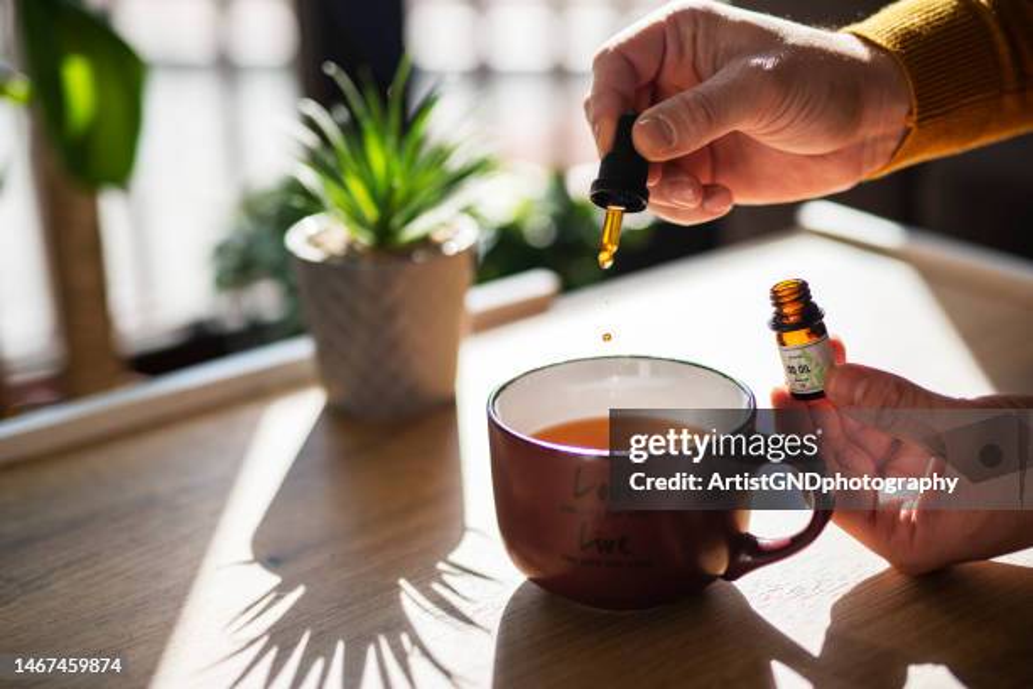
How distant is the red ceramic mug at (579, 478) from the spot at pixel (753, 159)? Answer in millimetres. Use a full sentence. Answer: A straight line from the spot at pixel (753, 159) to the red ceramic mug at (579, 478) would be 342 millimetres long.
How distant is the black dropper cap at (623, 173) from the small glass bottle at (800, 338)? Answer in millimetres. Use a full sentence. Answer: A straight line from the small glass bottle at (800, 338) to the black dropper cap at (623, 173) would be 114 millimetres long.
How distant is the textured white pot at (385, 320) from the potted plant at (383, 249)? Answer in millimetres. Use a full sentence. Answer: A straight line from the potted plant at (383, 249) to the textured white pot at (385, 320) would be 42 millimetres long.
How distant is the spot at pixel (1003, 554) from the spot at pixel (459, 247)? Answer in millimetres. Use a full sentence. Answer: A straight line from the spot at pixel (459, 247) to the spot at pixel (1003, 554) would be 342 millimetres long.
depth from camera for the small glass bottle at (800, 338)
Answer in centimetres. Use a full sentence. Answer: The small glass bottle at (800, 338) has a depth from the camera of 75.4 centimetres.
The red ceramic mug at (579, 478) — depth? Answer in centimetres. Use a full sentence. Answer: The camera is separated from the red ceramic mug at (579, 478) by 72.6 centimetres.
